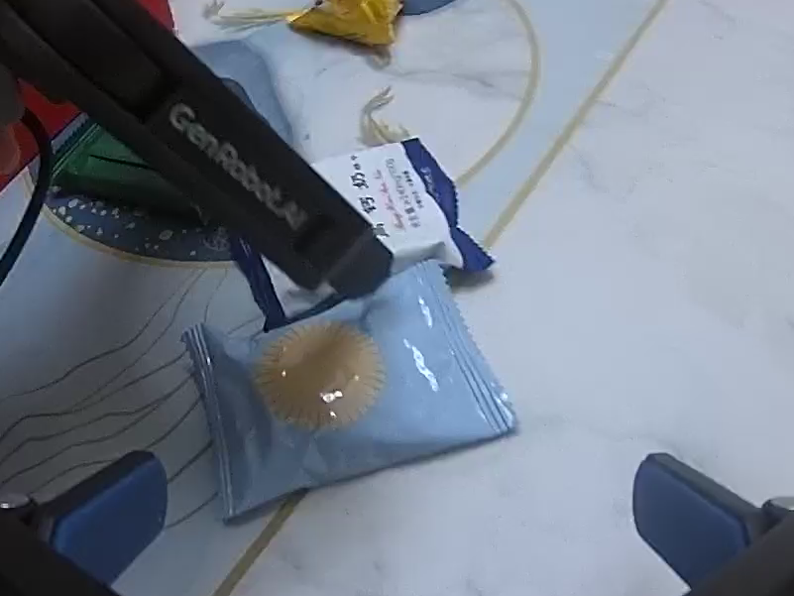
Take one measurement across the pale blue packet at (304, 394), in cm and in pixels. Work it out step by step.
Actual span: about 8.2 cm
Edge pixels: (208, 424), (474, 343)
Span in pixels = sqrt((474 - 208)^2 + (424 - 343)^2) = 278 px
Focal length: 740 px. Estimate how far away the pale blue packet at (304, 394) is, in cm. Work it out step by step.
Depth = focal length * actual span / span in pixels = 740 * 8.2 / 278 = 21.8 cm
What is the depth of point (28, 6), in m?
0.106
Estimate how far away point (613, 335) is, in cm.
22.3
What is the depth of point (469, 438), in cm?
20.4
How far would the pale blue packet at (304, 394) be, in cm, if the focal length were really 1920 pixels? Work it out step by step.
Depth = focal length * actual span / span in pixels = 1920 * 8.2 / 278 = 56.6 cm
